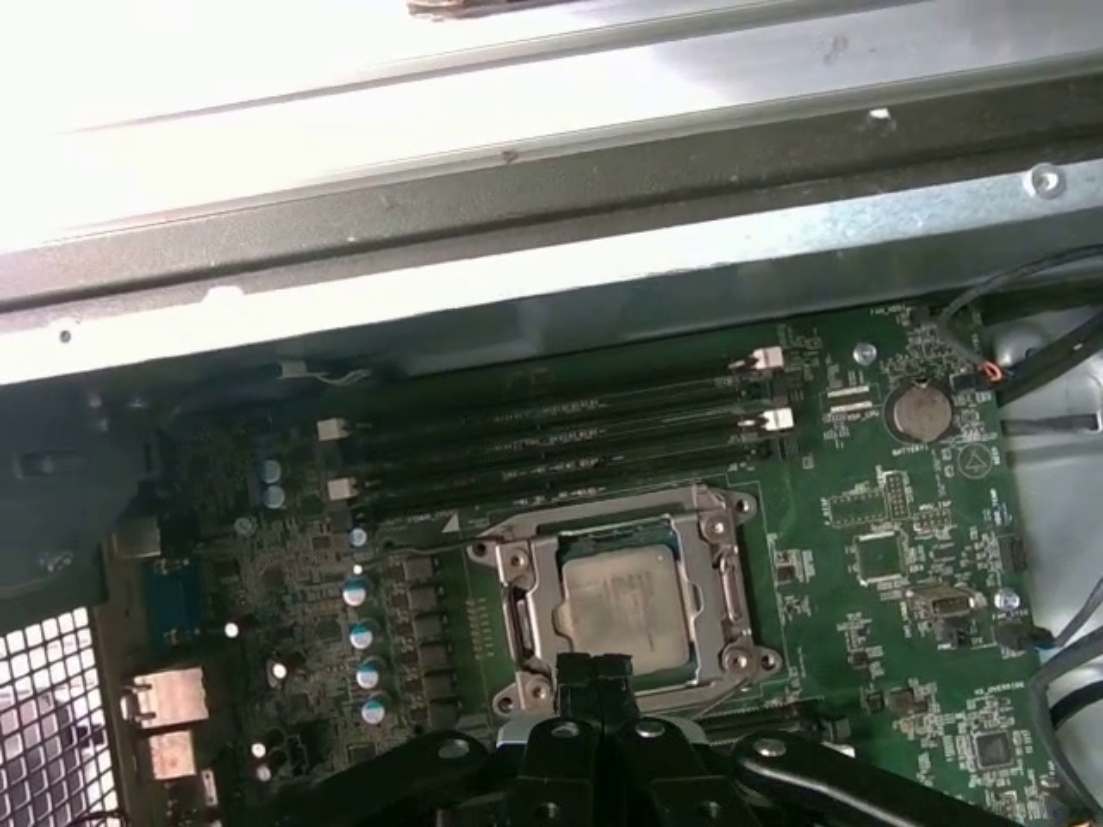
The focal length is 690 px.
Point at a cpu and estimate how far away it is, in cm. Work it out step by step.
Position in the image: (619, 596)
Edges: (557, 625), (683, 602)
Apparent size = √((683 − 557)² + (625 − 602)²) = 128 px
Physical size ≈ 4.4 cm
Depth = focal length × physical size ÷ apparent size = 690 × 4.4 ÷ 128 = 23.7 cm
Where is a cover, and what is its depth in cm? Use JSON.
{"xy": [521, 595], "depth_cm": 23.9}
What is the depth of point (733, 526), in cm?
23.7
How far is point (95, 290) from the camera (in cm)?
9.4
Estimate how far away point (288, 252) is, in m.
0.094
